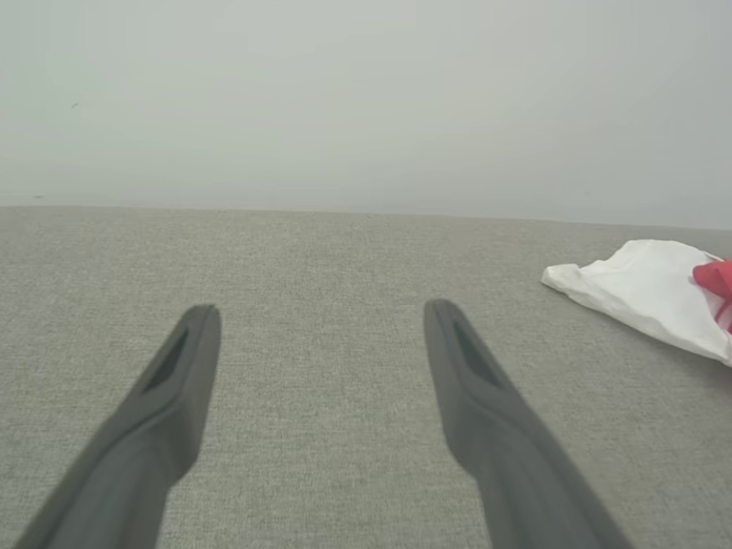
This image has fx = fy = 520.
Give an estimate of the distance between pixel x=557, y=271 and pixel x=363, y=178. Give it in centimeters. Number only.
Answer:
31.9
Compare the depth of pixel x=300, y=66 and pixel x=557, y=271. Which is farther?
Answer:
pixel x=300, y=66
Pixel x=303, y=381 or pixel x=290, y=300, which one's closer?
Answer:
pixel x=303, y=381
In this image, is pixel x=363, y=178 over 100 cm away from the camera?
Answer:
No
